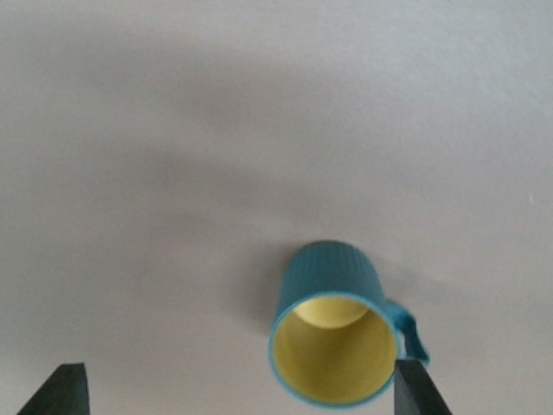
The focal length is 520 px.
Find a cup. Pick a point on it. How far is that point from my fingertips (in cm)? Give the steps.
Where the fingertips would meet: at (241, 370), depth ≈ 16.4 cm
Cup: at (336, 336), depth ≈ 39.9 cm
Forward = object depth - fingertip depth = 39.9 - 16.4 = 23.5 cm
Right of the fingertips ≈ 5.7 cm
Down from the fingertips ≈ 6.0 cm
Distance = √(forward² + right² + down²) = √(23.5² + 5.7² + 6.0²) = 24.9 cm
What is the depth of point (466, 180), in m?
0.375
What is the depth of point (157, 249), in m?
0.412
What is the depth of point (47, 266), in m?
0.425
